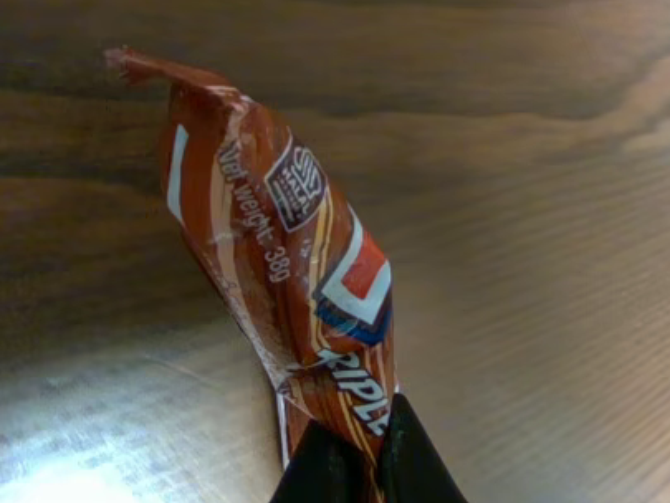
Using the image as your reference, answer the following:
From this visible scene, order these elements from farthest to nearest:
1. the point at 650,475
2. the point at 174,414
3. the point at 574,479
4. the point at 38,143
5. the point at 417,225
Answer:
the point at 650,475 → the point at 574,479 → the point at 417,225 → the point at 174,414 → the point at 38,143

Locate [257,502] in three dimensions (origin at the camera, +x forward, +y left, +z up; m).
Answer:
(0.135, 0.019, -0.063)

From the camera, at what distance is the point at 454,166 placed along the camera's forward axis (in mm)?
154

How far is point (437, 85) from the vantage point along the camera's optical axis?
0.484ft

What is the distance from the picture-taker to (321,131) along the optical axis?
0.13 meters

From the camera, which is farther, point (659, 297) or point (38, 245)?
point (659, 297)

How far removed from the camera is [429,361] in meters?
0.16

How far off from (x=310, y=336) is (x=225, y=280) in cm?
1.5

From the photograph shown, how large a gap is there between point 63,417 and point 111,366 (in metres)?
0.01

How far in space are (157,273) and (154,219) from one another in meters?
0.01

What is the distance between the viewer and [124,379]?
0.375 feet

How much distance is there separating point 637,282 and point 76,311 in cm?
20.5

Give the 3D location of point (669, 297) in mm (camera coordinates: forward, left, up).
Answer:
(229, -147, -20)

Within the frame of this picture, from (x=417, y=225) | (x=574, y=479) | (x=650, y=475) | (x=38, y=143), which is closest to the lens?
(x=38, y=143)

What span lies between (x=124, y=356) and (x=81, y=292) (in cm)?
1.6

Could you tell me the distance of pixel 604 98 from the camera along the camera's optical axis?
0.19 metres

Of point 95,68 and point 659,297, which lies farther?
point 659,297

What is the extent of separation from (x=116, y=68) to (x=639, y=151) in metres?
0.19

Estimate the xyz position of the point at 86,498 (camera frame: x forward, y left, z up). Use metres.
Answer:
(0.113, 0.052, -0.052)

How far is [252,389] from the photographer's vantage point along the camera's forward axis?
13.0 centimetres

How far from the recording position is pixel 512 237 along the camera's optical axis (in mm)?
171

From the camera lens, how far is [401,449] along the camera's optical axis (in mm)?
73

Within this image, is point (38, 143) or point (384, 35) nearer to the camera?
point (38, 143)
